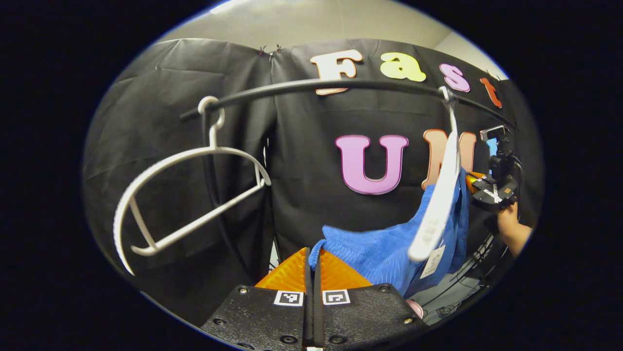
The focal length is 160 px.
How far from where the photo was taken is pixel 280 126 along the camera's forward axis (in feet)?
2.341

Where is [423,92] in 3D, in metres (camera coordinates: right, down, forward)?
(0.158, -0.137, 0.145)

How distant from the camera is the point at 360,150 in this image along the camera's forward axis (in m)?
0.622

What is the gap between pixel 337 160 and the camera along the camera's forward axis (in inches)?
26.16

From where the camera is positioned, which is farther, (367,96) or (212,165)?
(367,96)

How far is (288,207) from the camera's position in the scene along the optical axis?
0.771 m

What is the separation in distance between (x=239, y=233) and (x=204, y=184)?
0.265 m

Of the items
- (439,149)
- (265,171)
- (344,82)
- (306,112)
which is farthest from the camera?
(306,112)

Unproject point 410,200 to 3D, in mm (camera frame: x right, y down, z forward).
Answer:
(441, 115, 594)

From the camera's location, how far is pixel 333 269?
0.095 m

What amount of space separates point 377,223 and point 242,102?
28.59 inches

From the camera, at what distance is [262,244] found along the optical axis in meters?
0.699

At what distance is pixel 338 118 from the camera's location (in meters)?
0.630

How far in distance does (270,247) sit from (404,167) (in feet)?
2.632

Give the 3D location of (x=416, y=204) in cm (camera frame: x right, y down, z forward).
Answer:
(47.9, 14.2, 58.8)

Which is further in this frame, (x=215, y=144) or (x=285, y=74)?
(x=285, y=74)

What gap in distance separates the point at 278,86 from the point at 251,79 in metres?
0.667

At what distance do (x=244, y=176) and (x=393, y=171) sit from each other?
613 mm

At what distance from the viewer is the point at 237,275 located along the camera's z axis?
1.561 ft

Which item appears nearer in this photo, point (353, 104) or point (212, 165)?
point (212, 165)

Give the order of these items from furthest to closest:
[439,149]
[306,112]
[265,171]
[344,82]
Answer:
[306,112] > [439,149] > [265,171] > [344,82]

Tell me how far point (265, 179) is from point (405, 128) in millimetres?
586

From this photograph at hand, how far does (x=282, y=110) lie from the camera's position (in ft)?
2.302
